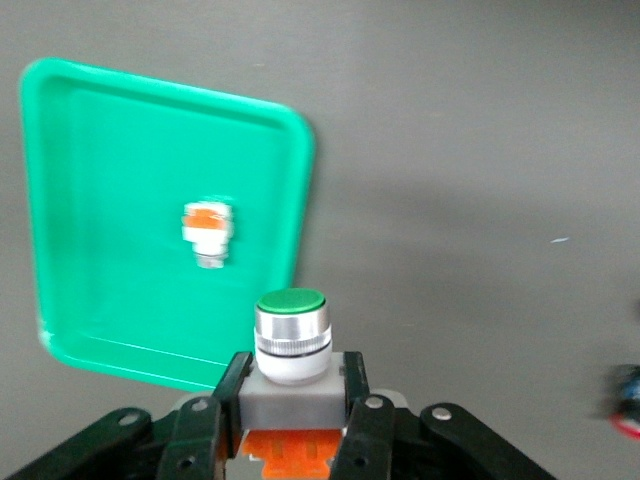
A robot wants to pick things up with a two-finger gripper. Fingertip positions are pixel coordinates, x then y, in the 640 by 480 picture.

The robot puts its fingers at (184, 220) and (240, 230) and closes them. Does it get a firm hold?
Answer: Yes

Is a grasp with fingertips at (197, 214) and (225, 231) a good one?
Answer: No

